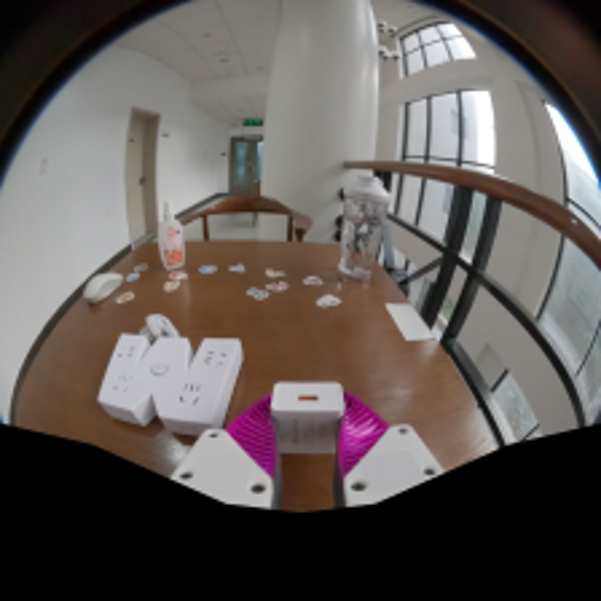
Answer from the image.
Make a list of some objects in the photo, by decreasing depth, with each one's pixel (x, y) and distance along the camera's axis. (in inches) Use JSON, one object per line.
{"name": "wooden chair", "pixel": [299, 224], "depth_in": 34.3}
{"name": "white spray bottle", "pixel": [170, 232], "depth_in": 16.2}
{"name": "small sticker", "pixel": [256, 293], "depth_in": 15.7}
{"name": "small sticker", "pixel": [328, 301], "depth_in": 15.5}
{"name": "clear plastic water bottle", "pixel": [366, 205], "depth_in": 14.8}
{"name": "white paper card", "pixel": [409, 323], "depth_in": 14.0}
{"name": "white power strip", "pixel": [191, 393], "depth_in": 7.2}
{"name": "white power strip", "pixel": [401, 460], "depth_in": 2.7}
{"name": "white power strip", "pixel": [218, 468], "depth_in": 2.7}

